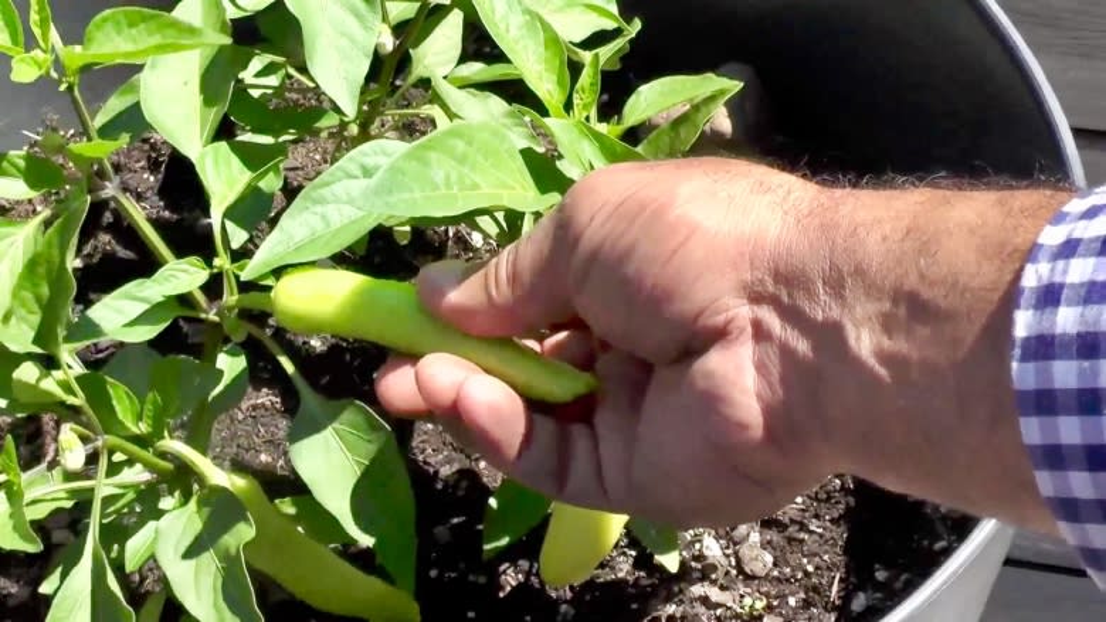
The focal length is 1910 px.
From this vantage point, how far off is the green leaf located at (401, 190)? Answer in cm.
~40.8 centimetres

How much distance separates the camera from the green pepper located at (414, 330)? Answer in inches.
~18.1 inches

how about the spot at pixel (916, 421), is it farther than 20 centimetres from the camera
yes

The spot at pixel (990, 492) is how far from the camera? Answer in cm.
~40.0 centimetres

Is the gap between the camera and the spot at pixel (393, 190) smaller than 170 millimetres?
no

